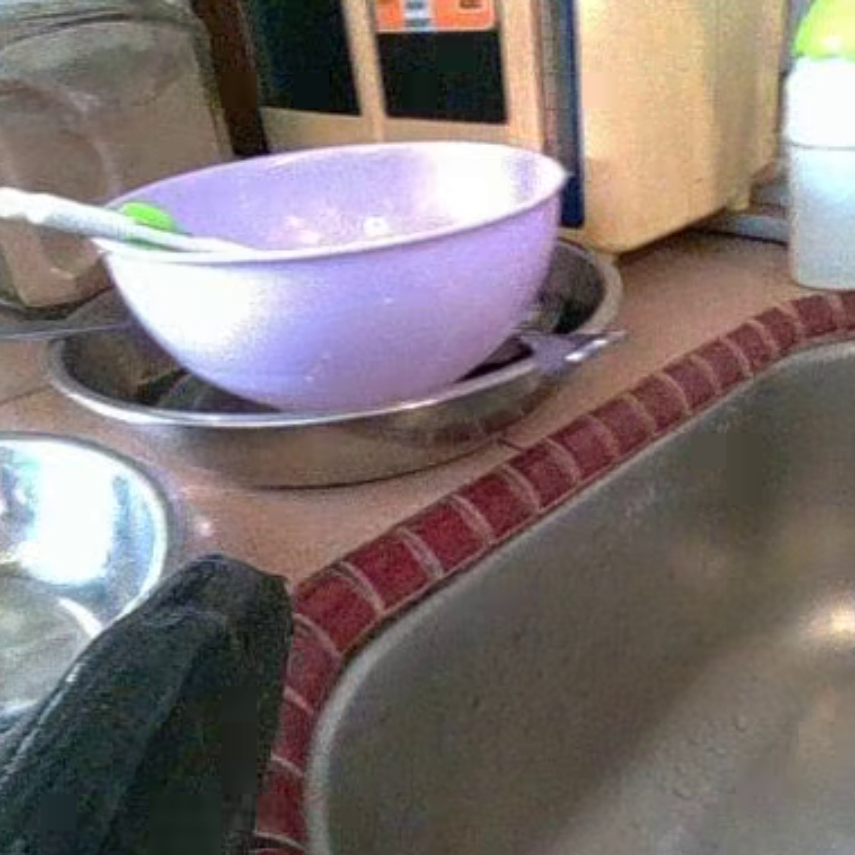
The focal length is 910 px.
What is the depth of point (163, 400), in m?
0.27
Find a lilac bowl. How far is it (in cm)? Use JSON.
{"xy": [402, 265], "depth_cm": 22.0}
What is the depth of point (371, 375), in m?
0.24
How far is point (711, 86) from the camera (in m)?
0.33
